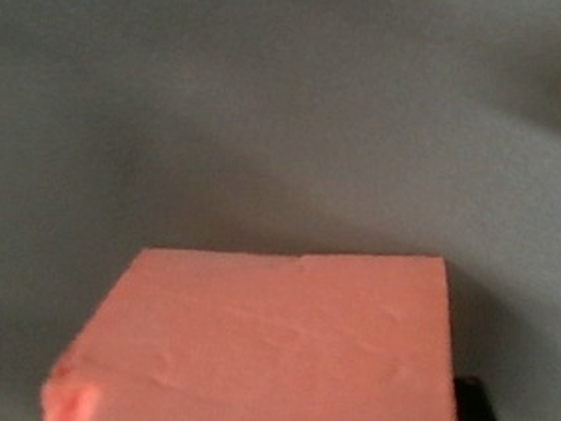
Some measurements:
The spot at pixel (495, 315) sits 6.0 in from the camera.
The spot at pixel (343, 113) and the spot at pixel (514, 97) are 1.2 in apart.
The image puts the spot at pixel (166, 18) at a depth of 5.6 in.
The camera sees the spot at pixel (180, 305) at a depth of 5.3 in.
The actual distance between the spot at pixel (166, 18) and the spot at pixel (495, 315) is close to 3.4 in.
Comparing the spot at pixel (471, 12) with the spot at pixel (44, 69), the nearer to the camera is the spot at pixel (471, 12).
